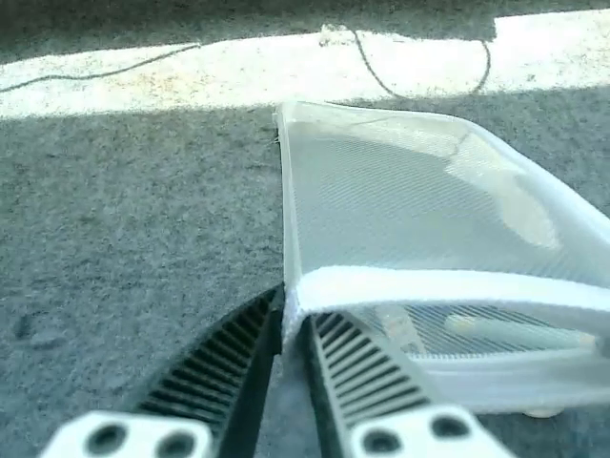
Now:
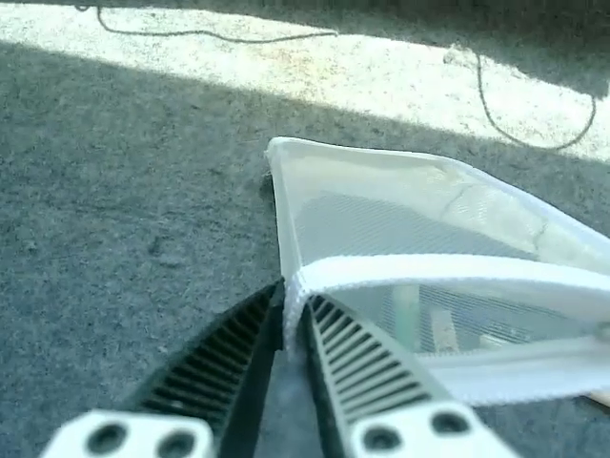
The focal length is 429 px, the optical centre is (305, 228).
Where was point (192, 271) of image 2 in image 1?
[76, 345]
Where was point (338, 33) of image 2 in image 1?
[201, 45]
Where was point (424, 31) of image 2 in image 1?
[292, 22]
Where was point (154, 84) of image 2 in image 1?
[1, 143]
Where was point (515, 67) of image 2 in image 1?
[395, 33]
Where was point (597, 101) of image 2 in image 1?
[488, 44]
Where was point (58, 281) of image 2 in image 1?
out of view
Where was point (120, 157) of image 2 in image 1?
out of view
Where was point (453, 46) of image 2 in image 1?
[325, 28]
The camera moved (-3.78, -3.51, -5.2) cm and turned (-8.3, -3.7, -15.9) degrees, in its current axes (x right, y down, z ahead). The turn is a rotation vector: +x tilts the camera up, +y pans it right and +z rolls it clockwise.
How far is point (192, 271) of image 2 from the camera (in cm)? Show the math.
Match in image 1: (76, 345)
Lens distortion: small
Corrected for the turn = (76, 345) rotated by (8.3, 3.7, 15.9) degrees = (100, 219)
Shift in x = 100 - 192 = -92 px
Pixels from centre = 100 - 305 = -205 px
Depth = (focal length * move right - pixels from centre * move ahead) / shift = (429 * (-3.78) - (-205) * (-5.2)) / (-92) = (-1621.62 - 1066) / (-92) = -2687.62 / (-92) = 29.2 cm
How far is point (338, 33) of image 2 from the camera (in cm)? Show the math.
Match in image 1: (201, 45)
Lens distortion: small
Corrected for the turn = (201, 45) rotated by (8.3, 3.7, 15.9) degrees = (289, -51)
Shift in y = -51 - 33 = -84 px
Pixels from centre = -51 - 228 = -279 px
Depth = (focal length * move down - pixels from centre * move ahead) / shift = (429 * (-3.51) - (-279) * (-5.2)) / (-84) = (-1505.79 - 1450.8) / (-84) = -2956.59 / (-84) = 35.2 cm
